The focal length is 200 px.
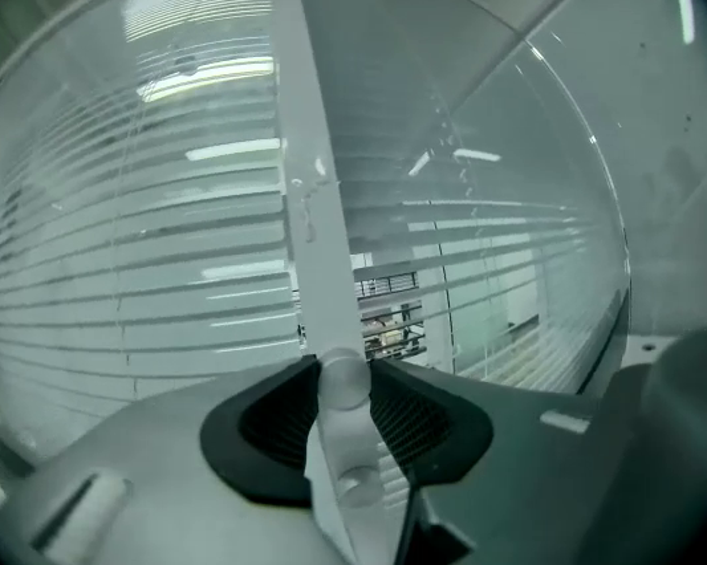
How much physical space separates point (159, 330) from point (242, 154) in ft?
0.460

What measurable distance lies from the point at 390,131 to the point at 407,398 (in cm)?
20.9

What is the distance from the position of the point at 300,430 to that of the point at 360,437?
0.046 m

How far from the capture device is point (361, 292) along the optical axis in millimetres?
143

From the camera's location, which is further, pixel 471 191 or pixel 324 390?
pixel 471 191

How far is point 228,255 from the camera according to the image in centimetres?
11.9

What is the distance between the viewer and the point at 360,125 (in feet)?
0.494

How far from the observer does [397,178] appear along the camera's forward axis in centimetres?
15.9

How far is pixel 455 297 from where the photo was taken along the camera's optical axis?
17.1 cm

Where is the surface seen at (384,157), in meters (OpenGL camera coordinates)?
(0.028, 0.110, -0.156)

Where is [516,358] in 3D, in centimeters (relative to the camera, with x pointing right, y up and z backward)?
(19.1, -9.3, -19.7)

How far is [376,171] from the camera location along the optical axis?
0.153m

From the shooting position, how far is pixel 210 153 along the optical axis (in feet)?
0.364

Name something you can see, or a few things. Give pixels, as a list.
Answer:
- white slatted blinds (118, 272)

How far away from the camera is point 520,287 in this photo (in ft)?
0.669

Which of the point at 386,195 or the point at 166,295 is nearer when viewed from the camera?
the point at 166,295

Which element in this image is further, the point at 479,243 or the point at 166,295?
the point at 479,243

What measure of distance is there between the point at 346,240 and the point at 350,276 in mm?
21
